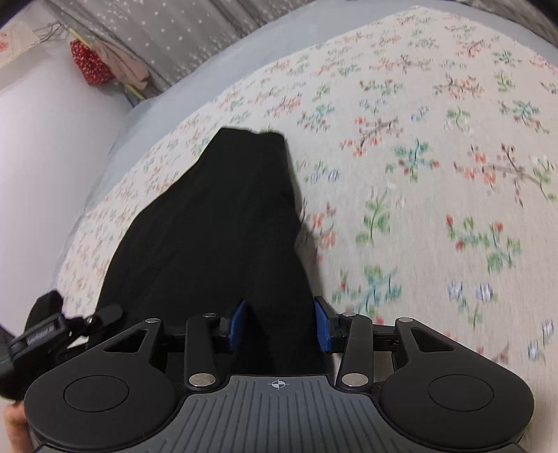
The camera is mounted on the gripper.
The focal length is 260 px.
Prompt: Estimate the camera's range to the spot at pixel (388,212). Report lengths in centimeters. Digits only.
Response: 15.8

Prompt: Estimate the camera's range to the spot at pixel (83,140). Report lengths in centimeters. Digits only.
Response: 152.6

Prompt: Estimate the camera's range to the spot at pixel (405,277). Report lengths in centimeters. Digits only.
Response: 13.3

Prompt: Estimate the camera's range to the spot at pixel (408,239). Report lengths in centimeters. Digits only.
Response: 14.2

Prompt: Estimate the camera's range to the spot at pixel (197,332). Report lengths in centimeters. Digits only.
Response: 8.3

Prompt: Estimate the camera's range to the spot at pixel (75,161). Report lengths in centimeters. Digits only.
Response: 143.3

